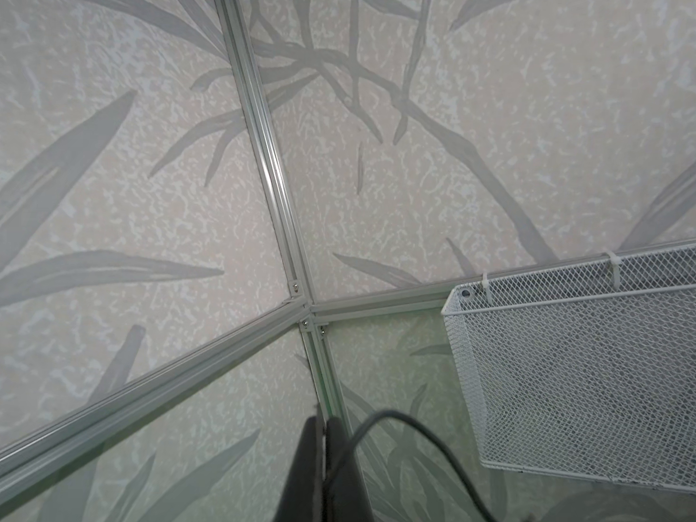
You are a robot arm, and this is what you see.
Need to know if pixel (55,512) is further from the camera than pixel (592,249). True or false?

false

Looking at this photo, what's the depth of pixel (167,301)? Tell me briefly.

The scene depth at pixel (167,301) is 0.383 m.

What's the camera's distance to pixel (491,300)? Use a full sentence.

In this image, the depth of pixel (491,300) is roughly 0.424 m.

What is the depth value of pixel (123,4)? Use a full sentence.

From the look of it, pixel (123,4) is 0.387 m from the camera.

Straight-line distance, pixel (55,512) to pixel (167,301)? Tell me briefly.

Going straight from pixel (55,512) to pixel (167,301) covers 0.199 m.

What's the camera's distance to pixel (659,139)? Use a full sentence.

In this image, the depth of pixel (659,139) is roughly 0.356 m.

